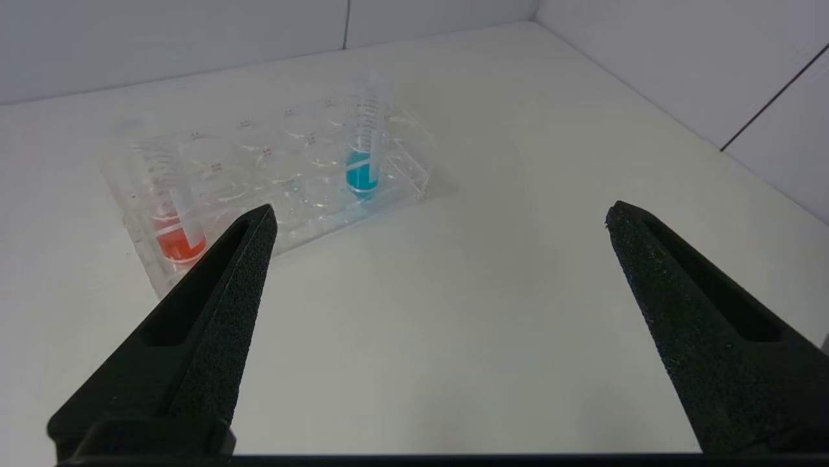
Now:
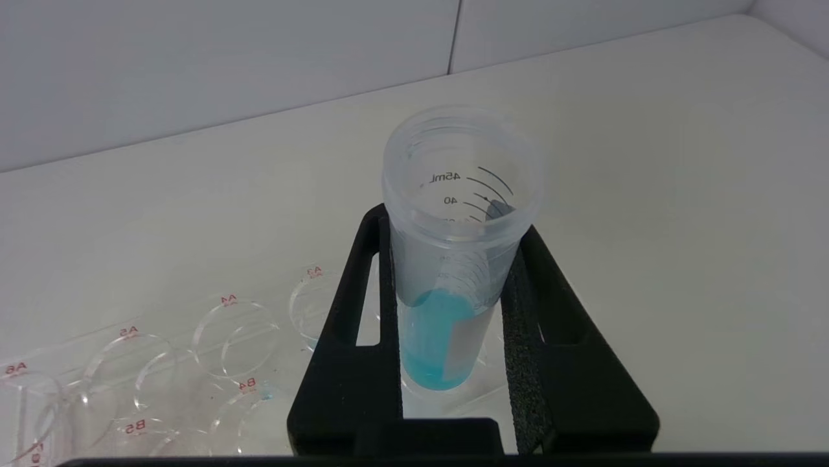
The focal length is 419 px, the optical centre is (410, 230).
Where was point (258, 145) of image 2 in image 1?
[214, 91]
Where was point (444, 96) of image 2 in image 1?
[340, 63]
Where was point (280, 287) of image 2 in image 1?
[253, 167]
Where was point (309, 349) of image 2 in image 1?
[281, 195]
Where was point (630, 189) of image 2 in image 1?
[462, 113]
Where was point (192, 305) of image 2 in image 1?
[196, 178]
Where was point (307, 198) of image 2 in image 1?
[258, 121]
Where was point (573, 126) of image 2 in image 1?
[426, 81]
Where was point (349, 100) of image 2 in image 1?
[274, 64]
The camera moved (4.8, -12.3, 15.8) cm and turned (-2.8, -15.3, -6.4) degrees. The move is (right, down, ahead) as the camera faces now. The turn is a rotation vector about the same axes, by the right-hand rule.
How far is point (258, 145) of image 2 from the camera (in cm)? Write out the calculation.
In image 1: (214, 91)
Lens distortion: small
Without the rotation = (214, 91) rotated by (2.8, 15.3, 6.4) degrees = (352, 66)
Disparity in x = 352 - 258 = 94 px
Pixels from centre = 352 - 410 = -58 px
Depth = (focal length * move right - pixels from centre * move ahead) / disparity = (419 * 4.8 - (-58) * 15.8) / 94 = (2011.2 - (-916.4)) / 94 = 2927.6 / 94 = 31.1 cm
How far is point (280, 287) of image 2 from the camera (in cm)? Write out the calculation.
In image 1: (253, 167)
Lens distortion: small
Without the rotation = (253, 167) rotated by (2.8, 15.3, 6.4) degrees = (379, 140)
Disparity in y = 140 - 287 = -147 px
Pixels from centre = 140 - 230 = -90 px
Depth = (focal length * move down - pixels from centre * move ahead) / disparity = (419 * (-12.3) - (-90) * 15.8) / (-147) = (-5153.7 - (-1422)) / (-147) = -3731.7 / (-147) = 25.4 cm
